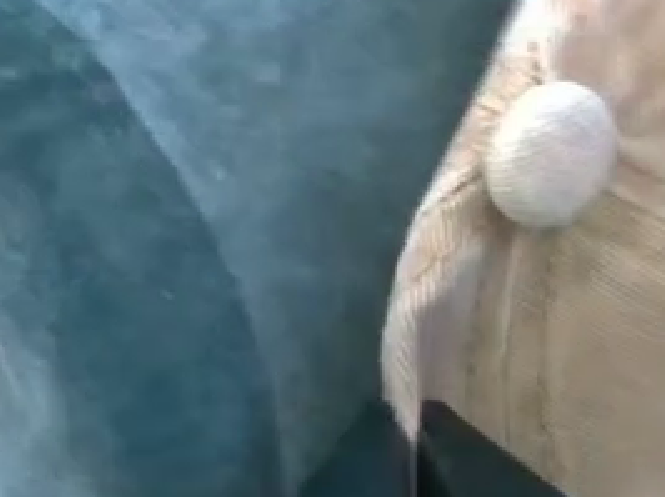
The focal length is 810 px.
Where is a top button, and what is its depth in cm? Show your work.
Position in the image: (556, 141)
Endpoints: (497, 207), (603, 101)
Apparent span = √((603 − 497)² + (207 − 101)²) = 150 px
Physical span ≈ 1.7 cm
Distance = focal length × physical span ÷ apparent span = 810 × 1.7 ÷ 150 = 9.2 cm
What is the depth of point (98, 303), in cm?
9.6
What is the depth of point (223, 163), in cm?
10.1
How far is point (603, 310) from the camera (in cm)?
10.3
